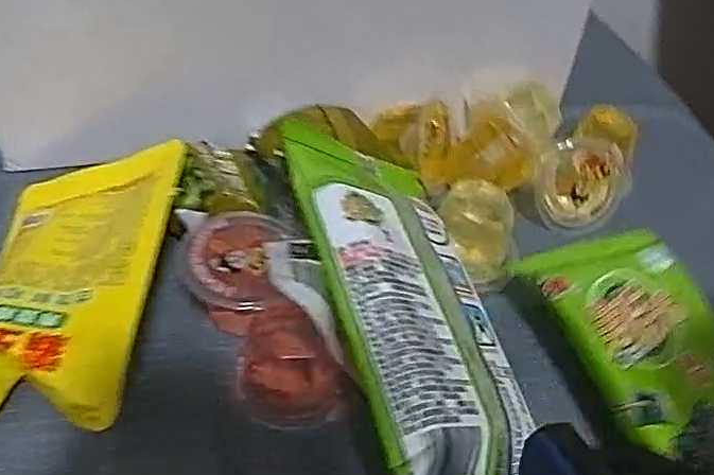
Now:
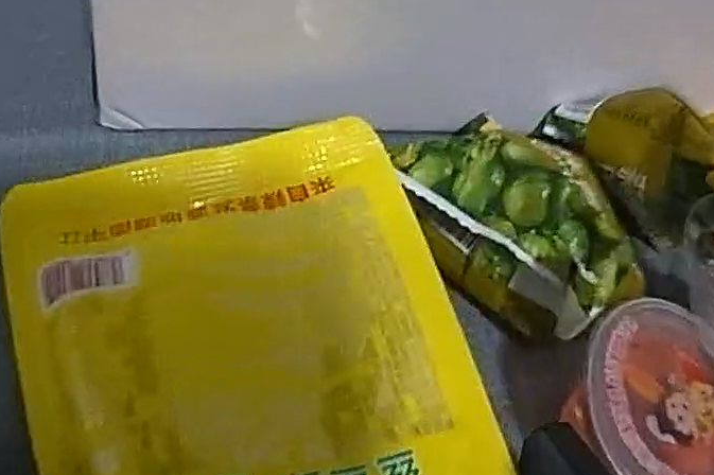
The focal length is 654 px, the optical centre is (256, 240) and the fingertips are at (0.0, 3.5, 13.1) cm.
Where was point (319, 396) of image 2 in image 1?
[77, 266]
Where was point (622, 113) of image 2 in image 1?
[281, 123]
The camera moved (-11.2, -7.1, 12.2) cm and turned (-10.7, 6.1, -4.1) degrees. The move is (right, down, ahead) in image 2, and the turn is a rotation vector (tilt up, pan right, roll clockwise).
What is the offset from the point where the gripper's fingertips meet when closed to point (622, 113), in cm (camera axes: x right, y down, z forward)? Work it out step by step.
Match in image 1: (281, 123)
Lens distortion: too large to triangulate
Depth by eye ~ 15.1 cm
Right of the camera ~ 9.7 cm
Down from the camera ~ -3.3 cm
Offset = (right, down, depth) - fingertips = (9.7, -3.3, 15.1) - (0.0, 3.5, 13.1) = (9.7, -6.8, 2.0) cm
Is that point where the fingertips would close? no
